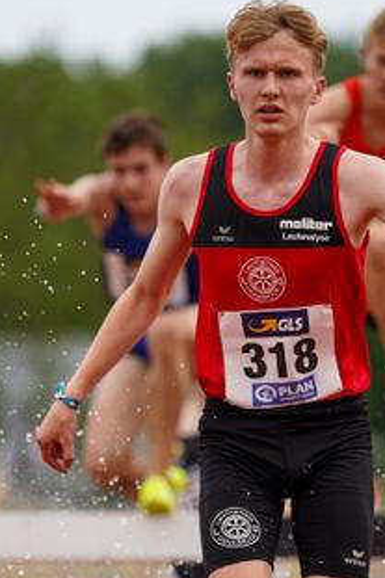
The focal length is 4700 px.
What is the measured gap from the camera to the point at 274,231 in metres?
13.7

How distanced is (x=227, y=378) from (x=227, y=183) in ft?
1.91

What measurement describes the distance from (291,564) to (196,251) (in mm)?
6524

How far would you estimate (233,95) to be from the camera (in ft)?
46.3

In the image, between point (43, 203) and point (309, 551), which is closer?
point (309, 551)

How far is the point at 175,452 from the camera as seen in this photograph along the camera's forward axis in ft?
70.4

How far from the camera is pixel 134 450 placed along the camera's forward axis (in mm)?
21739

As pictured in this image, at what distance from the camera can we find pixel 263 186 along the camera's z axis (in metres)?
13.9

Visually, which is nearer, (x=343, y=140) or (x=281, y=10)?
(x=281, y=10)

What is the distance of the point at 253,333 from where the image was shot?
13867mm

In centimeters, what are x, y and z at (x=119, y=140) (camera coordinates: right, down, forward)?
(-32, -66, 2082)

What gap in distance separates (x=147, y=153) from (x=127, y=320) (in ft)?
20.4

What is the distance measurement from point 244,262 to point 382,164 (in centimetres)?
52

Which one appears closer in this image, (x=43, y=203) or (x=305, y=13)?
(x=305, y=13)

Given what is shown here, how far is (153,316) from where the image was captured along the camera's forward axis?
14.8m

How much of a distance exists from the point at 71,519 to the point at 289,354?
5.96 m

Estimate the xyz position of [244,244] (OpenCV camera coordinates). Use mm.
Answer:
(153, -131, 13811)

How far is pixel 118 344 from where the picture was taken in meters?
14.7

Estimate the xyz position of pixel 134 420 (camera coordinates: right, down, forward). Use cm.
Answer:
(-27, 61, 2162)

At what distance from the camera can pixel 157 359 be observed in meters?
21.3

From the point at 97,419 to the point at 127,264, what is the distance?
89 cm
